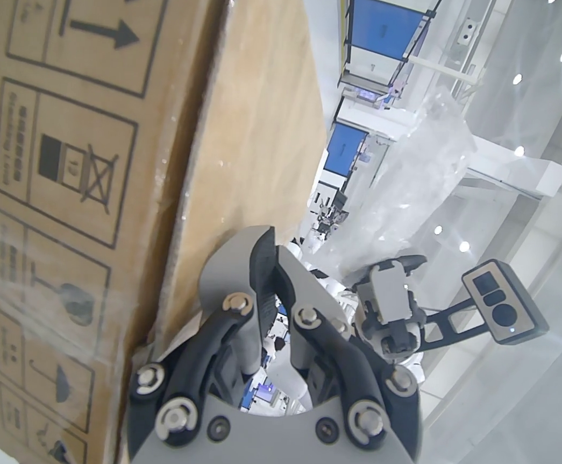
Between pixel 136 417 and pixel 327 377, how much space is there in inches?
2.02

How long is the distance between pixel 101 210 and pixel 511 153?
18.941ft

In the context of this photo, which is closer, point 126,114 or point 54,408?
point 126,114

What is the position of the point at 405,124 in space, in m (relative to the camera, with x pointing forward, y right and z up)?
(5.118, 2.398, 2.076)

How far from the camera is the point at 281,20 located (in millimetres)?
83

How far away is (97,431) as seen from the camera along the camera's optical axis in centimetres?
7.8

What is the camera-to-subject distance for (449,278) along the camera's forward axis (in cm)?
532.8

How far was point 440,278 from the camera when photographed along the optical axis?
217.83 inches

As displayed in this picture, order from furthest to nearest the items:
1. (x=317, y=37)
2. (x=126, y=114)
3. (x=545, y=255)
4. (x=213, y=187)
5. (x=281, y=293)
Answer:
(x=545, y=255)
(x=317, y=37)
(x=281, y=293)
(x=213, y=187)
(x=126, y=114)

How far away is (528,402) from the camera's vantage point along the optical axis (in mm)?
3535

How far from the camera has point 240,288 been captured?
0.087 metres

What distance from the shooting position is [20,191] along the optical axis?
0.068 meters

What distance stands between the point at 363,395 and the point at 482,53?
269.08 inches

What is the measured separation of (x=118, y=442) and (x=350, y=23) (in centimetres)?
467.8

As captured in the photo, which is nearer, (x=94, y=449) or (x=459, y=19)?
(x=94, y=449)

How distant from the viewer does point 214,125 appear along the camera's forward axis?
68mm

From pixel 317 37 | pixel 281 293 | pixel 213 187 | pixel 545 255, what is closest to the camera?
pixel 213 187

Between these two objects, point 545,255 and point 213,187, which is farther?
point 545,255

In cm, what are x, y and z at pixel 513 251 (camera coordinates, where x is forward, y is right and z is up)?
(426.6, 392.5, -32.8)

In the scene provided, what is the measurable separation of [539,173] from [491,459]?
4629 mm

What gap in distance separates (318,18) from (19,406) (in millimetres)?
3455

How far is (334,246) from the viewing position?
0.239m

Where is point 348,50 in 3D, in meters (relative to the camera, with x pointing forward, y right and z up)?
(4.383, 1.119, 3.021)
